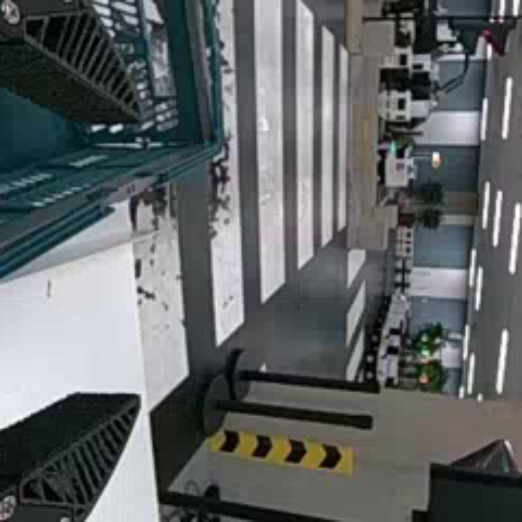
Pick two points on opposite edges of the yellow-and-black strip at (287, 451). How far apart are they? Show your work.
True span ≈ 78.0 cm
Endpoints: (212, 441), (352, 461)
Apparent span = √((352 − 212)² + (461 − 441)²) = 141 px
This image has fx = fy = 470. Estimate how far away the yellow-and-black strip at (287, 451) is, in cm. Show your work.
Depth = focal length × true span ÷ apparent span = 470 × 78.0 ÷ 141 = 260.0 cm
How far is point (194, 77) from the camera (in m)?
0.420
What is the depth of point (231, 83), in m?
2.615
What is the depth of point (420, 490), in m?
2.391
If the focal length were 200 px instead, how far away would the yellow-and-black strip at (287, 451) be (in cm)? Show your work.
Depth = focal length × true span ÷ apparent span = 200 × 78.0 ÷ 141 = 110.6 cm
